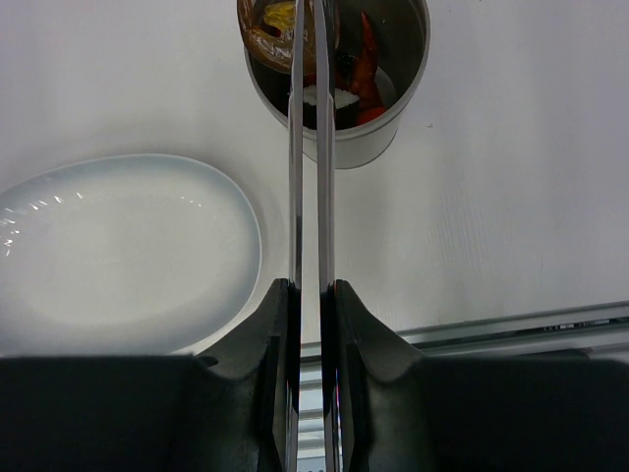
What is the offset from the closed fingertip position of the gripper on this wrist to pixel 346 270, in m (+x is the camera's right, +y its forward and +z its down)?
(0.028, 0.217, 0.010)

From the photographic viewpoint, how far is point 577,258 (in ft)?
1.136

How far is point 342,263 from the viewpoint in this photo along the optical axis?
1.203ft

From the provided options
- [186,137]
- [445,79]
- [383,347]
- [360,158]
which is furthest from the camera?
[186,137]

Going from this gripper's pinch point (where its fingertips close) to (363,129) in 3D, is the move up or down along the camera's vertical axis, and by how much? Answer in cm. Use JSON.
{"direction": "up", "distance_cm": 8.1}

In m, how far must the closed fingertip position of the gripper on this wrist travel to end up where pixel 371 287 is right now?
0.224

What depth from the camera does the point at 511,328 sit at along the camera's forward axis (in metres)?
0.356

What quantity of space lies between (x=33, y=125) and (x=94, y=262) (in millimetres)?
156

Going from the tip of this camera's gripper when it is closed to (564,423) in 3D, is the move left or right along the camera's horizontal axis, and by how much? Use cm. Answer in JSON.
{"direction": "right", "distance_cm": 2.2}

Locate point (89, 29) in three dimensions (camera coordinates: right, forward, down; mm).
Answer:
(-229, 381, -211)

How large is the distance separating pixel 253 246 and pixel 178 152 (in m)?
0.124

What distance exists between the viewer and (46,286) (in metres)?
0.389

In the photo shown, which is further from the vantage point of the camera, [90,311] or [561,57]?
[90,311]

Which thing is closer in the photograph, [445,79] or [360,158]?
[360,158]

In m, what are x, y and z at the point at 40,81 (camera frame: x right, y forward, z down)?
(-0.284, 0.389, -0.162)

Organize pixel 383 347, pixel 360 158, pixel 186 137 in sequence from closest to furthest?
1. pixel 383 347
2. pixel 360 158
3. pixel 186 137

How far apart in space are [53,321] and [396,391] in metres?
0.445

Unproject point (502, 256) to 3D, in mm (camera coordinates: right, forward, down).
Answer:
(170, 352, 15)

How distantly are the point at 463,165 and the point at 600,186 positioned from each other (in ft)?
0.399

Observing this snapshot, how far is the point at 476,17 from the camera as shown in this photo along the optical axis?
0.344 metres

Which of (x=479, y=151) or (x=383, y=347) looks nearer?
(x=383, y=347)

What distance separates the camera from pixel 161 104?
37.7cm

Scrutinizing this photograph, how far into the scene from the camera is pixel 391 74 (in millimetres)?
325

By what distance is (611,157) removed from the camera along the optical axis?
0.339 metres

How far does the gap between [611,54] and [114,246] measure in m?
0.494

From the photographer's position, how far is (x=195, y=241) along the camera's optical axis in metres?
0.374

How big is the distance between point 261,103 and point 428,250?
8.28 inches
